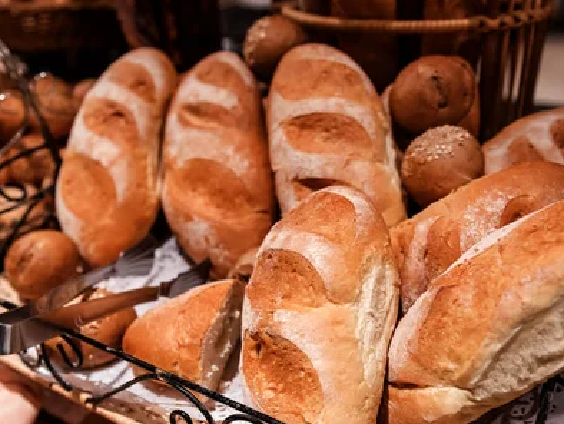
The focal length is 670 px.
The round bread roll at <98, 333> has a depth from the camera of 567 mm.
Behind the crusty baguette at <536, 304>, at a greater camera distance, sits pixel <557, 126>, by 166 mm.
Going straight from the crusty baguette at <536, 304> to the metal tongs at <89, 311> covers 346 mm.
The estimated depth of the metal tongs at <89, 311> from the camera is 546 mm.
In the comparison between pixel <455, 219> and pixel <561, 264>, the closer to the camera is pixel <561, 264>.
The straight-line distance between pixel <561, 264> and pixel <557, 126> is 219 mm.
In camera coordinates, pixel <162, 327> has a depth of 544 mm.
